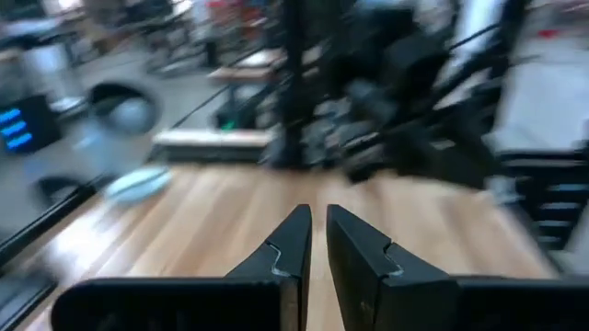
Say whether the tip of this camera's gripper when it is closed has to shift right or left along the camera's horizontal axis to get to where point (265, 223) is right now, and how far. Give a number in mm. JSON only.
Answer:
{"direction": "left", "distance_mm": 59}

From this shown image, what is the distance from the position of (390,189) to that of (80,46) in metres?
5.004

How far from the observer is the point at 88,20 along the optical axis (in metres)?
4.186

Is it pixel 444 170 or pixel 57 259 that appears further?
pixel 57 259

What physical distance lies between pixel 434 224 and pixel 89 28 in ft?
17.539

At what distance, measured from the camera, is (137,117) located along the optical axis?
0.487 meters

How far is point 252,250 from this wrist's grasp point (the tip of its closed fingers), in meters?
0.337

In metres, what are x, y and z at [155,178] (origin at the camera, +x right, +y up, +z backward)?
(-0.278, -0.022, -0.584)

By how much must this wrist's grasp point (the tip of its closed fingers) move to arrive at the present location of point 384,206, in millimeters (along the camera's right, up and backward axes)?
(138, -46, -395)

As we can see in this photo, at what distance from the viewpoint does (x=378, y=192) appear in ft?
1.778

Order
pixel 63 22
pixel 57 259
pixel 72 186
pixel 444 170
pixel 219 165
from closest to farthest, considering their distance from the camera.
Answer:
1. pixel 444 170
2. pixel 57 259
3. pixel 72 186
4. pixel 219 165
5. pixel 63 22

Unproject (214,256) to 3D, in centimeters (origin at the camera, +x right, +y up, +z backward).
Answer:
(-11.4, -12.4, -41.6)

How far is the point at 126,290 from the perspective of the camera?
35 millimetres

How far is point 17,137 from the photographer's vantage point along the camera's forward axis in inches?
110.11

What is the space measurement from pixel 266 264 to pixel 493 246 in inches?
18.05

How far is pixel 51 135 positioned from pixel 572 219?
155.34 inches

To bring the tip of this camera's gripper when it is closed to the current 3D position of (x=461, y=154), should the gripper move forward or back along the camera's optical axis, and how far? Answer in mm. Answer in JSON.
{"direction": "forward", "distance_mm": 145}

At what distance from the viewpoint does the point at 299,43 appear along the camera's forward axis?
550 millimetres

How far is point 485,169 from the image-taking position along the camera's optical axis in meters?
0.254

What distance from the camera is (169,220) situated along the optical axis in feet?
1.605

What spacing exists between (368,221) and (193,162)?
1.345 feet

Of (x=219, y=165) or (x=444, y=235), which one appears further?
(x=219, y=165)

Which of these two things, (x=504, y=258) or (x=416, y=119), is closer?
(x=416, y=119)

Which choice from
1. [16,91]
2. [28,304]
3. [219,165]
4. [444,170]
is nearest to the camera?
[444,170]

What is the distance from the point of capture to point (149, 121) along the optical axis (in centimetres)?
49.3

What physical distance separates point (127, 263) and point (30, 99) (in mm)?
3485

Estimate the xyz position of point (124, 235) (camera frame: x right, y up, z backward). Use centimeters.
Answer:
(-26.6, -10.5, -45.7)
